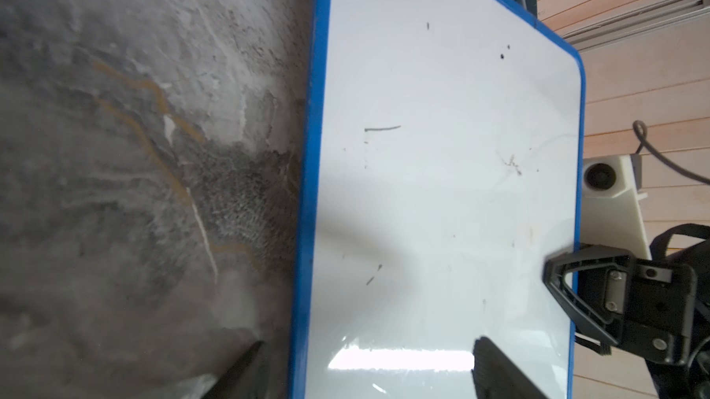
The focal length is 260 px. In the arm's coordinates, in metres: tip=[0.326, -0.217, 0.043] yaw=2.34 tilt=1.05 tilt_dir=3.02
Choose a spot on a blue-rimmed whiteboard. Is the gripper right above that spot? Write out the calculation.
Blue-rimmed whiteboard: at (441, 162)
Where the gripper would land: (327, 335)
Offset right in the image ≈ 0.052 m
Offset up in the image ≈ 0.074 m
Image right, in the arm's axes = (cos(yaw), sin(yaw)) = (cos(2.34), sin(2.34)) = (-0.696, 0.718)
Image up, in the arm's axes = (-sin(yaw), cos(yaw)) = (-0.718, -0.696)
Move = offset right * image right + offset up * image up = 0.052 * (-0.696, 0.718) + 0.074 * (-0.718, -0.696) = (-0.089, -0.014) m
Target = tip + move = (0.326, -0.217) + (-0.089, -0.014) = (0.237, -0.231) m
Length of the move = sqrt((-0.089)^2 + (-0.014)^2) = 0.090 m
Lined up (within 0.02 m)? 0.090 >= 0.02, so no
